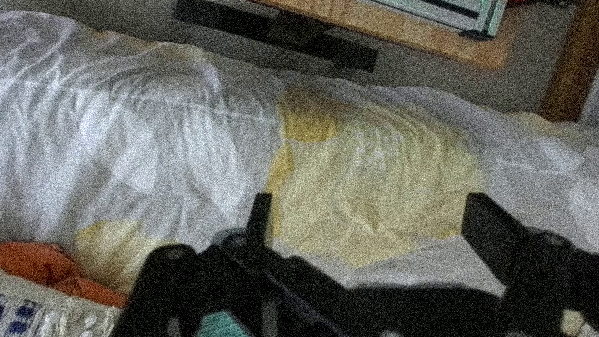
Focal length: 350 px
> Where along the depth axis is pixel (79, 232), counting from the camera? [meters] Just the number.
0.578
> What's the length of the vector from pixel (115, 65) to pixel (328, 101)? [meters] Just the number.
0.375
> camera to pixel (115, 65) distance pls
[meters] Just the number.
0.573
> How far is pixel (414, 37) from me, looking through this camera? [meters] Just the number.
0.564
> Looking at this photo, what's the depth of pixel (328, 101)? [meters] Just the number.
0.685
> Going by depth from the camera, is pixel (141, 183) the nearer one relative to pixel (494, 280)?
Yep.
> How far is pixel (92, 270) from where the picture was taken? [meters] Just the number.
0.602
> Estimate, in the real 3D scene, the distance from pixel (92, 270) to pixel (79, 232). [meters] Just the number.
0.074
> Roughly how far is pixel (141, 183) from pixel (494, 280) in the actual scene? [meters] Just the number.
0.669
